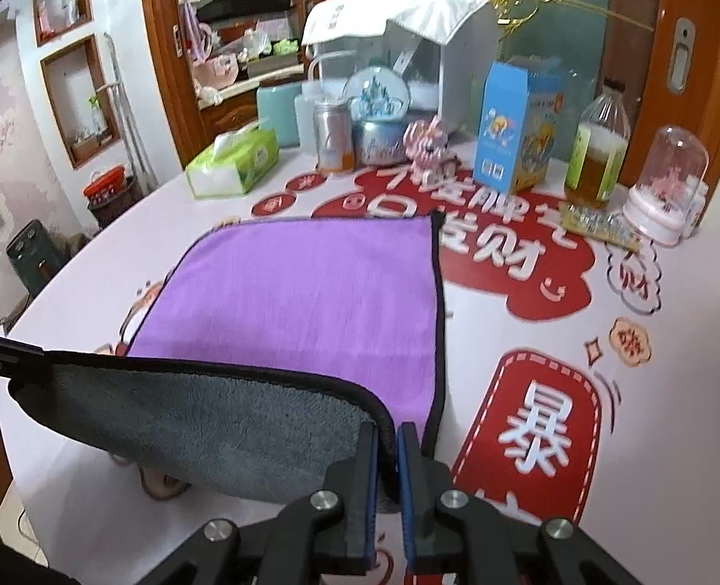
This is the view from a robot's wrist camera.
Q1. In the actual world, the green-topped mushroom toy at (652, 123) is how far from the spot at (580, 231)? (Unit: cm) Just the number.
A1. no green-topped mushroom toy in view

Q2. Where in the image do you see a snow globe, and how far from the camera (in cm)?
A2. (376, 113), 46.0 cm

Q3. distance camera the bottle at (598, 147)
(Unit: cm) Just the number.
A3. 34.1

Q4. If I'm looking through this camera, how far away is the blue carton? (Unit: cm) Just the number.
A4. 35.2

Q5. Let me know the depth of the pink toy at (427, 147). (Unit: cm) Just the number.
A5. 41.9

